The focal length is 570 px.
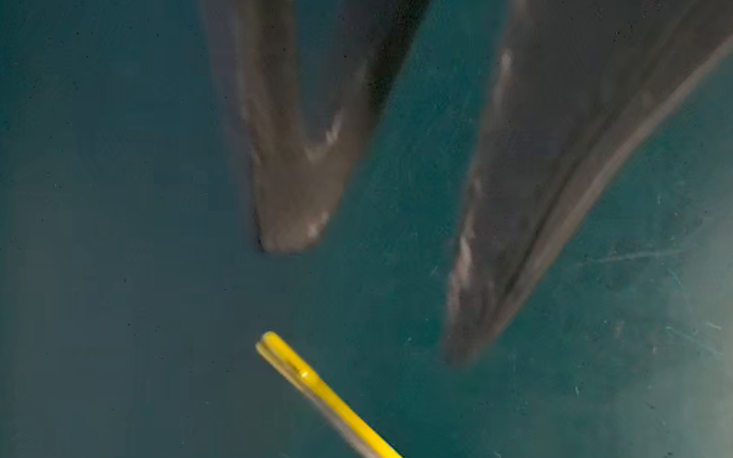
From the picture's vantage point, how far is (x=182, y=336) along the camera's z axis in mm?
361

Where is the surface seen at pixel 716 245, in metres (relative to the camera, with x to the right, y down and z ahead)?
(0.175, 0.007, 0.263)

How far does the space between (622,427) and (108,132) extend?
1.149 feet

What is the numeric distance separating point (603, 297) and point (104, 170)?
31.2 centimetres

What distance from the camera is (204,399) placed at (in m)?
0.347

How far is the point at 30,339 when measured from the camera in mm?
399

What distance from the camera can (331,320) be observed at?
32.8cm

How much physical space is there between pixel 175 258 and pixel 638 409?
280 mm

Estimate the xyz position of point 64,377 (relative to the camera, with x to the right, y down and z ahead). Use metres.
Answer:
(-0.184, 0.090, 0.386)

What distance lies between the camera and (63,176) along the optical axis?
413 mm

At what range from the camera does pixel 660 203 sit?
0.911 feet

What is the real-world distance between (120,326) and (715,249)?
0.344m

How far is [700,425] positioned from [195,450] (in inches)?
11.12

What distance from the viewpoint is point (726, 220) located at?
0.264 m

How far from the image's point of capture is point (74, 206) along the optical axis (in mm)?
406

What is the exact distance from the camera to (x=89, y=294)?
0.390 m

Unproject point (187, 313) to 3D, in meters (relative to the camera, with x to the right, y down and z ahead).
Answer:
(-0.104, 0.051, 0.362)
